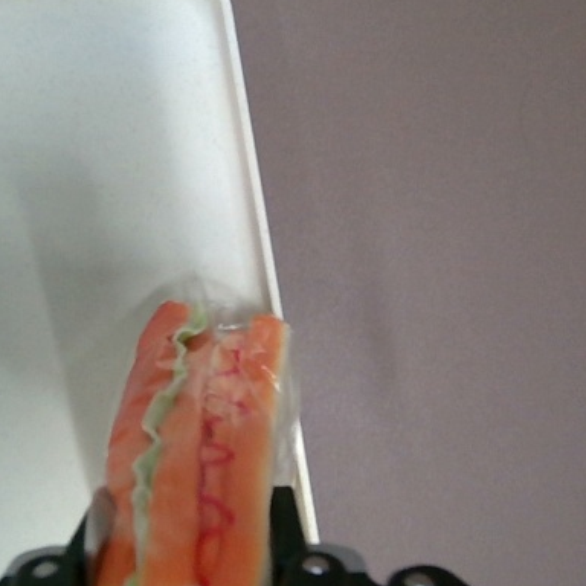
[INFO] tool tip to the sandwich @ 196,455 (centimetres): 2.8
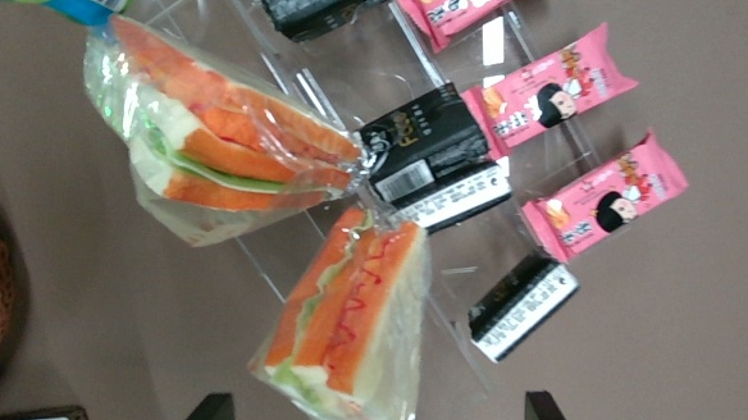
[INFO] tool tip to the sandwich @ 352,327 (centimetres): 5.6
